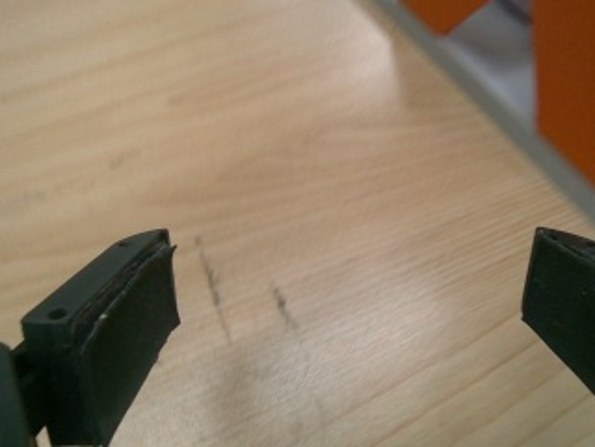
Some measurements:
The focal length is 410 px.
Tell me if the point at (x=581, y=84) is beyond 23 centimeters from the camera.
Answer: No.
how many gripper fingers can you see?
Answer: two
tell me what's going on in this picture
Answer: a gripper is open above a light wood-look surface, with nothing between its fingers. the surface has a few dark scuffs and a grey edge running along the upper right. past that edge there are some blurry orange shapes.
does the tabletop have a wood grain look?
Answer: yes, it does
